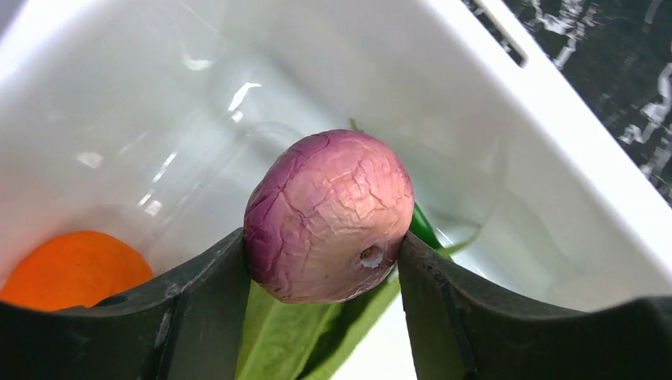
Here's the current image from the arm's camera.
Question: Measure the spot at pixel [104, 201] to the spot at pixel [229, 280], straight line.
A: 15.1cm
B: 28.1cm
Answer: A

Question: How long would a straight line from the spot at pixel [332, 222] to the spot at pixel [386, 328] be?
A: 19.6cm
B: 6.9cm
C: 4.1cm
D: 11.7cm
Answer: A

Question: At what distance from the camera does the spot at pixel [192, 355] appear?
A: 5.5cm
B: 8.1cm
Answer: B

